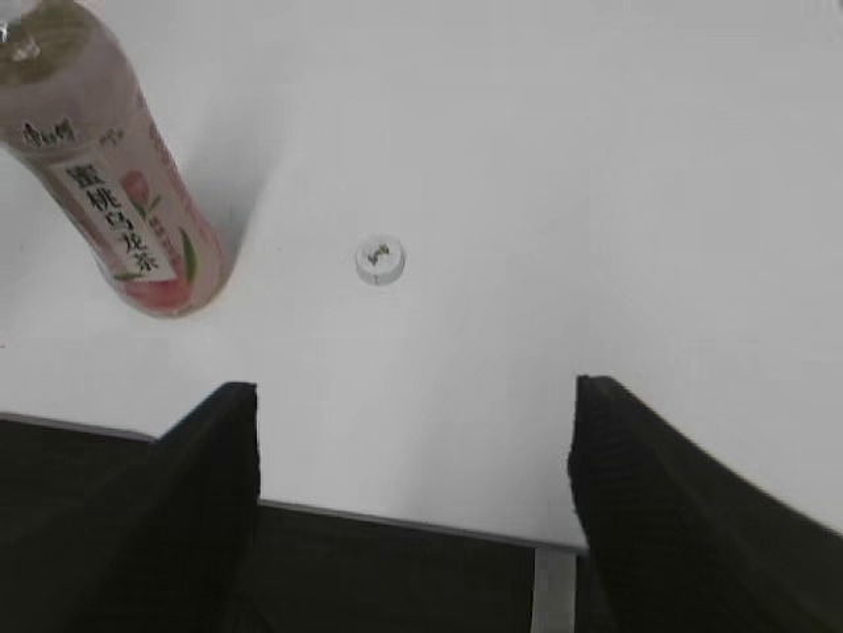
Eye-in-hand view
gripper opening for the cap (centimetres) = 3
